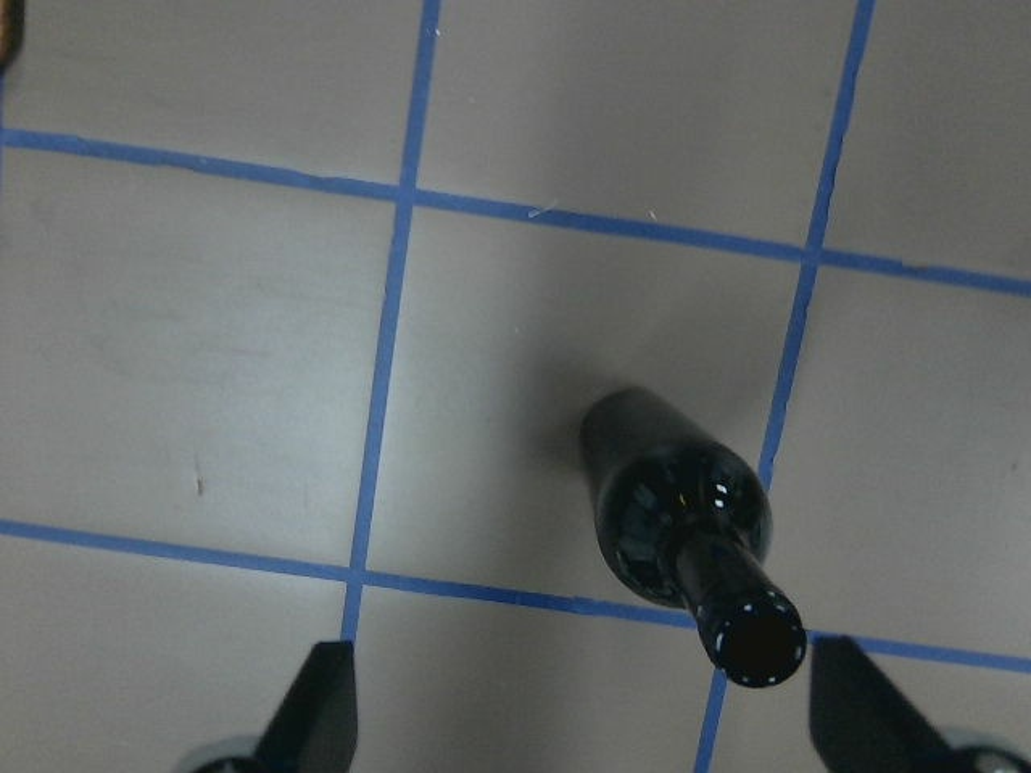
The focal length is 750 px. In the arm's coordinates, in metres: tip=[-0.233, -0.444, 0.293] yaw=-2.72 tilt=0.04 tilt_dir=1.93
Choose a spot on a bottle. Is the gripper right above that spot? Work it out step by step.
Bottle: pixel (682, 508)
Spot straight below the gripper: (541, 410)
Offset right in the picture ≈ 0.049 m
Offset up in the picture ≈ -0.008 m
Picture right, in the arm's axes = (cos(yaw), sin(yaw)) = (cos(-2.72), sin(-2.72)) = (-0.912, -0.409)
Picture up, in the arm's axes = (-sin(yaw), cos(yaw)) = (0.409, -0.912)
Move = offset right × picture right + offset up × picture up = 0.049 × (-0.912, -0.409) + (-0.008) × (0.409, -0.912) = (-0.048, -0.013) m
New position = tip + move = (-0.233, -0.444) + (-0.048, -0.013) = (-0.281, -0.457) m
Length of the move = √((-0.048)² + (-0.013)²) = 0.050 m
Lined up (within 0.02 m)? 0.050 ≥ 0.02, so no
